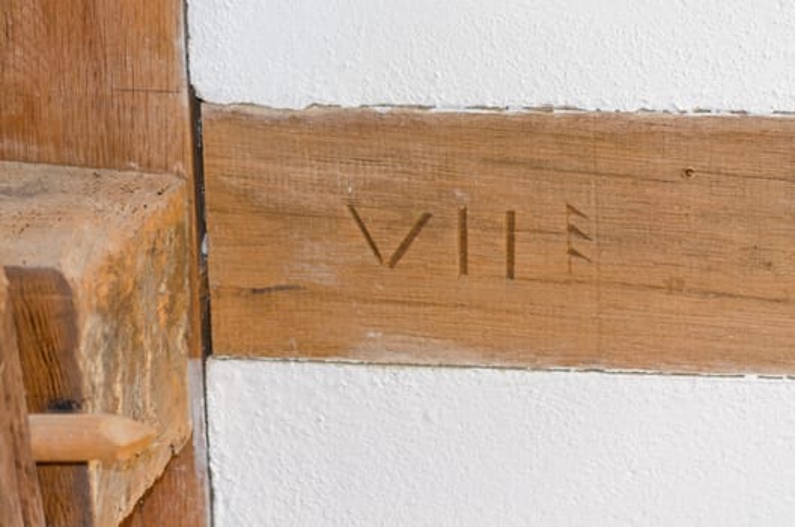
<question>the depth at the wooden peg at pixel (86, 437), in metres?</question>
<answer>0.870 m.</answer>
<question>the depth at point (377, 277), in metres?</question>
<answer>1.041 m.</answer>
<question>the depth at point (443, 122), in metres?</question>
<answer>1.018 m.</answer>
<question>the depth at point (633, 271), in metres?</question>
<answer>1.031 m.</answer>
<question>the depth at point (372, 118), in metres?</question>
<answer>1.021 m.</answer>
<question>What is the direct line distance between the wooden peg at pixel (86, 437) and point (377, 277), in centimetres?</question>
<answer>24.7 cm.</answer>
